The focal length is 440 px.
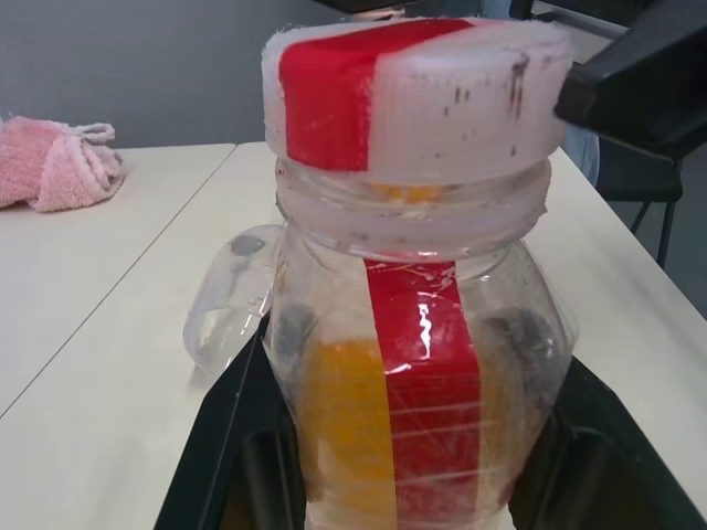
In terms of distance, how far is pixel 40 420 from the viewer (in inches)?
9.07

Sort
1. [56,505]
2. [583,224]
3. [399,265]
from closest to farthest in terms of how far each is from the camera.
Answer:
[399,265], [56,505], [583,224]

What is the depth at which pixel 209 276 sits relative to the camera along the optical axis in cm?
23.4

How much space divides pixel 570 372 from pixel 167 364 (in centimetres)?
24.2

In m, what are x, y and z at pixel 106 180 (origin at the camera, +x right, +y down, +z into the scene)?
(-0.260, -0.091, 0.452)

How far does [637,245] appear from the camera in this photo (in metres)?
0.322

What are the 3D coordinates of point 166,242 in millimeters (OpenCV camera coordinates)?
(-165, -22, 380)

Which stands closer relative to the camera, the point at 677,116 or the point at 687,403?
the point at 677,116

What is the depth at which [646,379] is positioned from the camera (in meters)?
0.224

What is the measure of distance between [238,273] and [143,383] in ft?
0.282

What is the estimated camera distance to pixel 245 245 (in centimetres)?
25.1

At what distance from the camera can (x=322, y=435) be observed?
6.1cm

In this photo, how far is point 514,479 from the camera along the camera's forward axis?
2.58 inches

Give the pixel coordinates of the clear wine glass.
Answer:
[228,304]

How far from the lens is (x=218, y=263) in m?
0.241

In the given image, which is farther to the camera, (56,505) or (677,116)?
(56,505)

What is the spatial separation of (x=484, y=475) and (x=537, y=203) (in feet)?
0.129

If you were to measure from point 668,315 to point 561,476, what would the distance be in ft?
0.836
